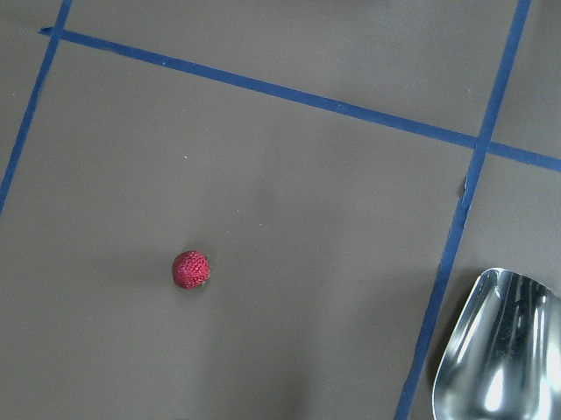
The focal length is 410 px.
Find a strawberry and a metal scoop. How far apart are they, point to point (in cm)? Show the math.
Strawberry: at (189, 269), depth ≈ 33.0 cm
Metal scoop: at (500, 371), depth ≈ 30.8 cm
Offset across the image ≈ 25.3 cm
Depth offset = 33.0 - 30.8 = 2.2 cm
Total distance = sqrt(offset across the image^2 + depth offset^2) = sqrt(25.3^2 + 2.2^2) = 25.4 cm
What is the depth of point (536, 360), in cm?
30.6
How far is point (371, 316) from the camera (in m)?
0.337
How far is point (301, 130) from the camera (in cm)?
35.3
